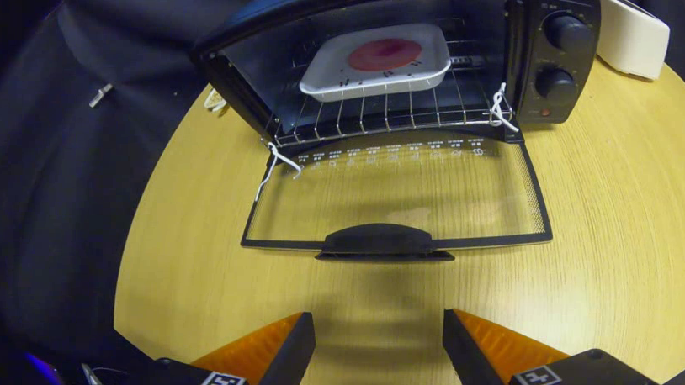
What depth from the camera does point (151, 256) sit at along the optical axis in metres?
0.385

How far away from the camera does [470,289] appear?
0.196 meters

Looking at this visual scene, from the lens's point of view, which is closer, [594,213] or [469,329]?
[469,329]

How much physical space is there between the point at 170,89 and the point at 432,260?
3.048 feet

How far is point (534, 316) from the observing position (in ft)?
0.525

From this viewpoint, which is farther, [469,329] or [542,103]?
[542,103]

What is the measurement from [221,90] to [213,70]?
0.107ft

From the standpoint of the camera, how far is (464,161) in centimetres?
24.7

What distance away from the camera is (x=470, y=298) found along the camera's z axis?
0.192m

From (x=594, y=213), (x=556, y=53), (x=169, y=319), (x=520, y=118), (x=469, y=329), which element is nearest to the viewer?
(x=469, y=329)

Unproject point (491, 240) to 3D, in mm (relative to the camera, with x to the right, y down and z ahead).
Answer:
(105, 39, 172)

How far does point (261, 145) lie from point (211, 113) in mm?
223

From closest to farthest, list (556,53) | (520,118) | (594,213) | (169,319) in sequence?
1. (556,53)
2. (594,213)
3. (520,118)
4. (169,319)

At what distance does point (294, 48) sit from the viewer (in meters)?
0.328

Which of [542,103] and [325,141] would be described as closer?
[542,103]

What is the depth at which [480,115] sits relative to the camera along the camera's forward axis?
20.8 cm

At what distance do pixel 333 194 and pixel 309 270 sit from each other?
0.092m

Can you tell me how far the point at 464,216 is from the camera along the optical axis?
22.3 centimetres

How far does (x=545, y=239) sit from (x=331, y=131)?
222 mm

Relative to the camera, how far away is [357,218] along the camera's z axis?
0.265 m

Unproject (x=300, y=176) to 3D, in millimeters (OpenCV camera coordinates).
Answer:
(-48, -21, 316)

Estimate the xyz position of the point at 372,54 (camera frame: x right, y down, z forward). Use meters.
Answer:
(0.027, -0.176, 0.268)

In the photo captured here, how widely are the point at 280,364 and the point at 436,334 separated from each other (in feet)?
0.491
